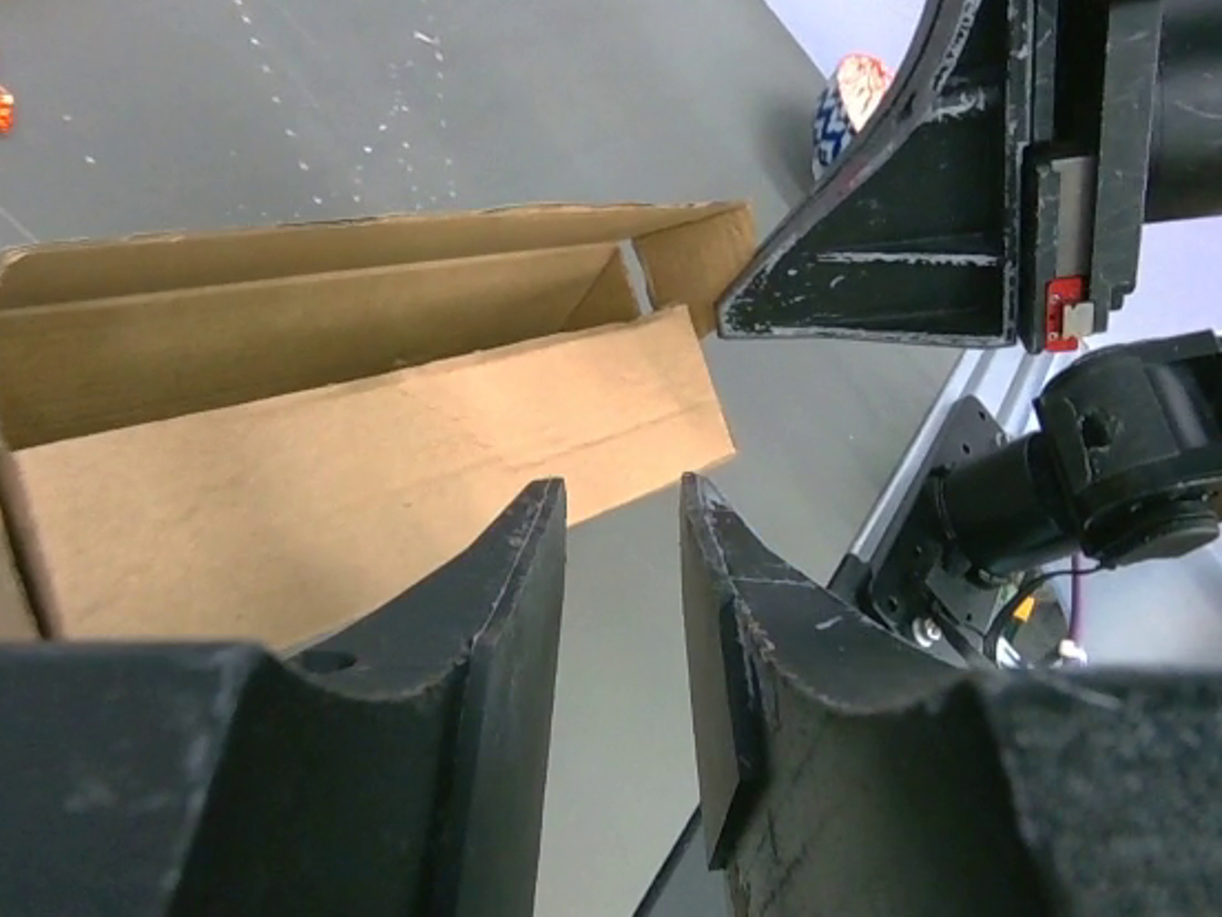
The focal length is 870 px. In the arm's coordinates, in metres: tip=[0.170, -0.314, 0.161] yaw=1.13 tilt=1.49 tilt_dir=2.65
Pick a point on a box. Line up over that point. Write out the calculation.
Box: at (251, 430)
Where the gripper would land: (332, 689)
Offset right in the picture ≈ -0.053 m
Offset up in the picture ≈ 0.019 m
Picture right, in the arm's axes = (cos(yaw), sin(yaw)) = (cos(1.13), sin(1.13)) = (0.427, 0.904)
Picture up, in the arm's axes = (-sin(yaw), cos(yaw)) = (-0.904, 0.427)
Move = offset right × picture right + offset up × picture up = -0.053 × (0.427, 0.904) + 0.019 × (-0.904, 0.427) = (-0.040, -0.040) m
Target = tip + move = (0.170, -0.314) + (-0.040, -0.040) = (0.130, -0.354) m
Length of the move = √((-0.040)² + (-0.040)²) = 0.057 m
Lined up already (within 0.02 m)? 0.057 ≥ 0.02, so no
